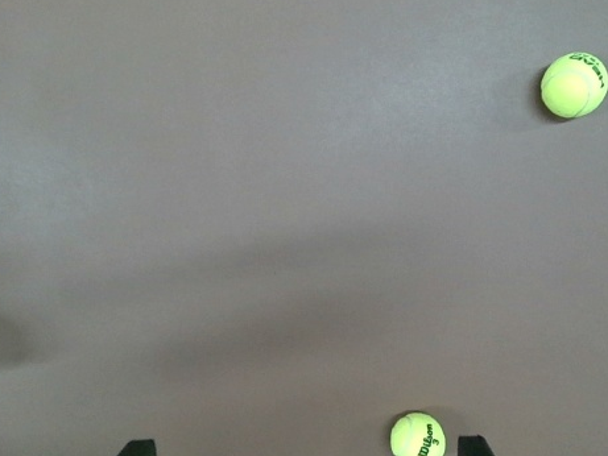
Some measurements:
**Is the spot at (x=528, y=232) at less than 130 centimetres from the camera? Reply YES or NO.**
YES

**Let me check the distance from the spot at (x=528, y=232) to the spot at (x=87, y=117). Roughly is fine.**
about 55 centimetres

**Can you tell if the spot at (x=145, y=332) is more than 44 centimetres away from the camera? Reply YES or NO.**
YES

**Estimate, in the real 3D scene, the distance from the spot at (x=145, y=332) to the spot at (x=467, y=351). Roughly is fine.**
about 42 centimetres

**At what distance from the camera does the spot at (x=360, y=301) appear? Roughly is fine.**
about 63 centimetres

**Depth of the spot at (x=87, y=117) from the viewer? Roughly is fine.**
about 64 centimetres

